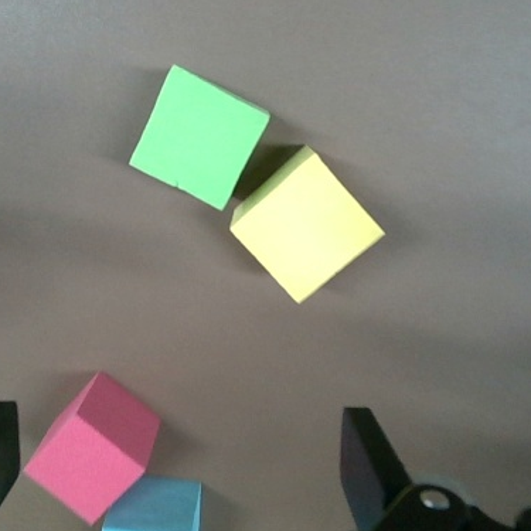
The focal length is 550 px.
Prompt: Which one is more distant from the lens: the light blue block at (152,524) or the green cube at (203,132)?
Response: the light blue block

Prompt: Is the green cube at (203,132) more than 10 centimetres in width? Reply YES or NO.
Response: NO

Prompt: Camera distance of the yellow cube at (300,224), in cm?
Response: 30.4 centimetres

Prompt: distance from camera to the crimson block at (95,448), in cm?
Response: 35.3 centimetres

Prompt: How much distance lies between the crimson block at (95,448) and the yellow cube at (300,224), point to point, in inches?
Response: 7.7 inches

